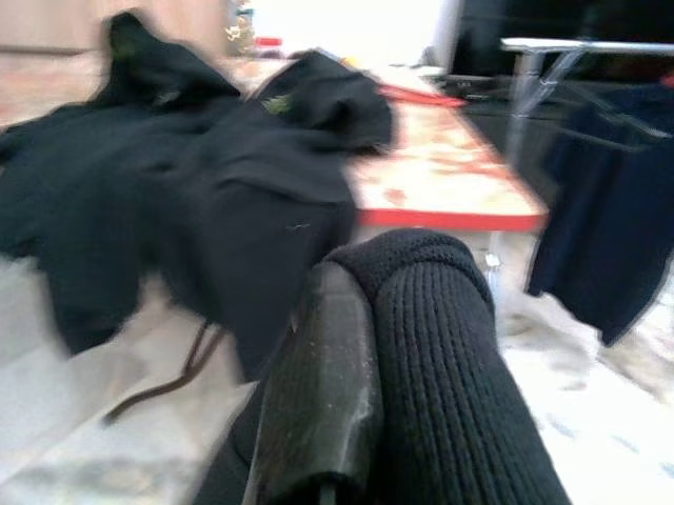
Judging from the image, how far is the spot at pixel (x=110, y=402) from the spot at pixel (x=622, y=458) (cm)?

about 117.3 cm

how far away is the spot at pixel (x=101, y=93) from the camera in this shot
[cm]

about 46.2 cm

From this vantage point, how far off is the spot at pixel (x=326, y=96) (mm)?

about 409 mm

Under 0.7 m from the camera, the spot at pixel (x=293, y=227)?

yes

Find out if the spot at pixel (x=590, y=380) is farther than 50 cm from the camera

yes

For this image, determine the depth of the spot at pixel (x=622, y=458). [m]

about 0.899 m

